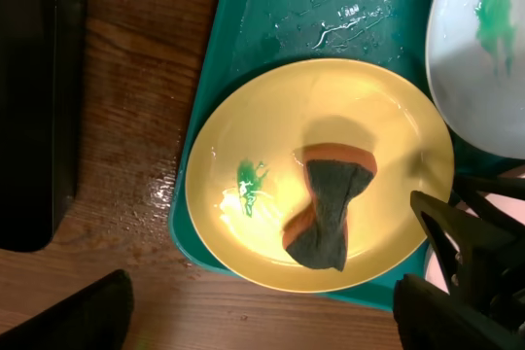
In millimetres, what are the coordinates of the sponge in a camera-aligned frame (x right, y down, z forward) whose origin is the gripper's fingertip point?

(44, -4, 123)

